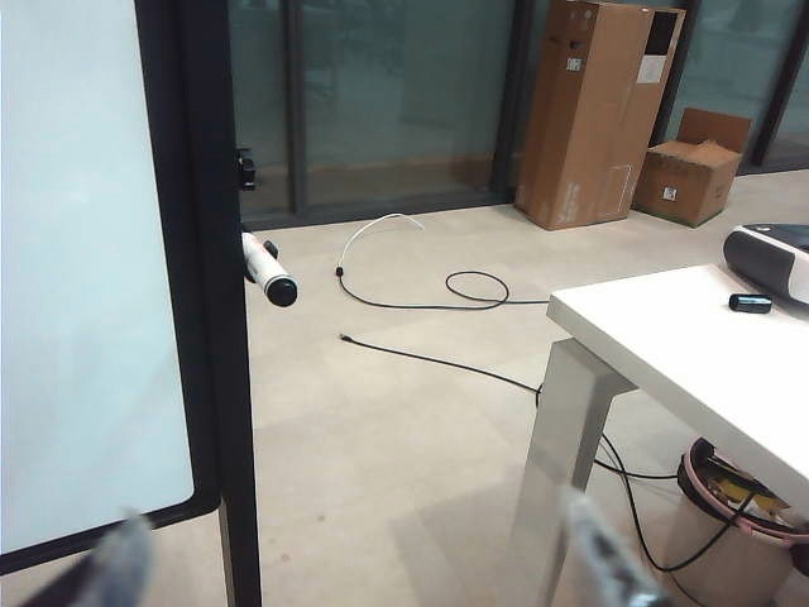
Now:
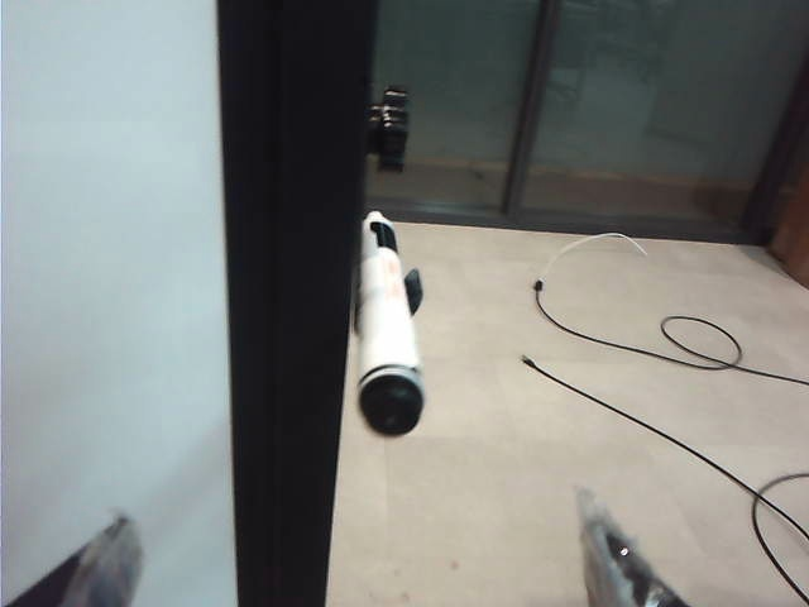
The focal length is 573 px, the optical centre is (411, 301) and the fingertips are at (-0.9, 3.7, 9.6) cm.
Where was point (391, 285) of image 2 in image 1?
[259, 248]
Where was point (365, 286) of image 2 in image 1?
[247, 250]
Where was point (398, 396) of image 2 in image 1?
[286, 286]
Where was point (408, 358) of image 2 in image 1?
[286, 272]
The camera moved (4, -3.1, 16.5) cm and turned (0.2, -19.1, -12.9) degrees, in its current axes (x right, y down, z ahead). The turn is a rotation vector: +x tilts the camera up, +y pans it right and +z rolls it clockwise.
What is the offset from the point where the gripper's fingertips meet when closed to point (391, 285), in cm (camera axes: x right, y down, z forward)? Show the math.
Match in image 1: (259, 248)
Lens distortion: small
Corrected for the turn = (259, 248) rotated by (-0.2, 19.1, 12.9) degrees = (467, 241)
Shift in x = 467 − 391 = 76 px
Pixels from centre = 467 − 411 = 56 px
Depth = (focal length × move right − pixels from centre × move ahead) ÷ shift = (573 × 4 − 56 × 16.5) ÷ 76 = (2292 − 924) ÷ 76 = 1368 ÷ 76 = 18.0 cm
Right of the camera = (x − centre x) × depth ÷ focal length = (391 − 411) × 18.0 ÷ 573 = -0.6 cm
Down from the camera = (y − centre y) × depth ÷ focal length = (285 − 301) × 18.0 ÷ 573 = -0.5 cm
From the fingertips = (right, down, depth) − fingertips = (-0.6, -0.5, 18.0) − (-0.9, 3.7, 9.6) = (0.3, -4.2, 8.4) cm
If I closed now, would that point be between the fingertips? no
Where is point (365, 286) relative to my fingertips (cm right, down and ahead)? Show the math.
Match in image 1: (247, 250)
Lens distortion: small
Corrected for the turn = (247, 250) rotated by (-0.2, 19.1, 12.9) degrees = (455, 241)
Shift in x = 455 − 365 = 90 px
Pixels from centre = 455 − 411 = 44 px
Depth = (focal length × move right − pixels from centre × move ahead) ÷ shift = (573 × 4 − 44 × 16.5) ÷ 90 = (2292 − 726) ÷ 90 = 1566 ÷ 90 = 17.4 cm
Right of the camera = (x − centre x) × depth ÷ focal length = (365 − 411) × 17.4 ÷ 573 = -1.4 cm
Down from the camera = (y − centre y) × depth ÷ focal length = (286 − 301) × 17.4 ÷ 573 = -0.5 cm
From the fingertips = (right, down, depth) − fingertips = (-1.4, -0.5, 17.4) − (-0.9, 3.7, 9.6) = (-0.5, -4.2, 7.8) cm
If I closed now, would that point be between the fingertips? no
